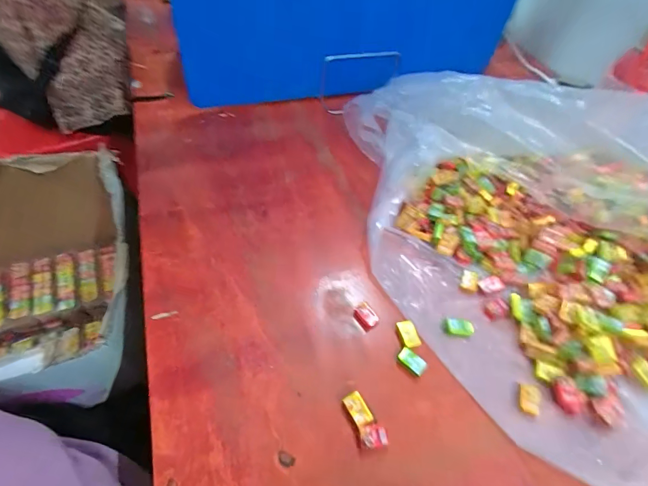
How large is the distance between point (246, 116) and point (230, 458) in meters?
0.499

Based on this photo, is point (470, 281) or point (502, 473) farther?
point (470, 281)

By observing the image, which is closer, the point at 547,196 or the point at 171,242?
the point at 171,242

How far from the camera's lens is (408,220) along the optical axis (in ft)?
1.487

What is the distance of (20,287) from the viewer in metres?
0.653

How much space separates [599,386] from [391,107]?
14.76 inches

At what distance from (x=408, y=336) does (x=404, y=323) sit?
0.050ft

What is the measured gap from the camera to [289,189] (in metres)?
0.495

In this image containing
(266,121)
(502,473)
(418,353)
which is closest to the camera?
(502,473)

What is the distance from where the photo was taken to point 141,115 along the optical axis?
548 mm

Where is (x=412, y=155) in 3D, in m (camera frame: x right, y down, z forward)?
(0.115, -0.114, 0.460)

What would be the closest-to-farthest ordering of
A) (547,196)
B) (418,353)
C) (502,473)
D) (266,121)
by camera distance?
(502,473)
(418,353)
(547,196)
(266,121)

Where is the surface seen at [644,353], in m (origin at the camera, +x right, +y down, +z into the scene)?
(0.328, 0.113, 0.363)

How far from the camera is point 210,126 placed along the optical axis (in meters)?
0.567

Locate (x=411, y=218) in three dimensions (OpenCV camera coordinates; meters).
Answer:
(0.113, -0.032, 0.457)

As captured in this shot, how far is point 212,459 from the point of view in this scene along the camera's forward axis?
28.4 centimetres

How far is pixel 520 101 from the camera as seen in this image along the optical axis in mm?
416

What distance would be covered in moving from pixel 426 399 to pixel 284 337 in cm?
14.8

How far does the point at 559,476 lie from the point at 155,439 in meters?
0.333

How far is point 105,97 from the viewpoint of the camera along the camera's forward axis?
76.1 cm

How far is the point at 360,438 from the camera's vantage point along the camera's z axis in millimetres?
302

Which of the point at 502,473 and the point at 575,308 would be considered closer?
the point at 502,473

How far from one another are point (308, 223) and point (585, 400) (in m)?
0.345
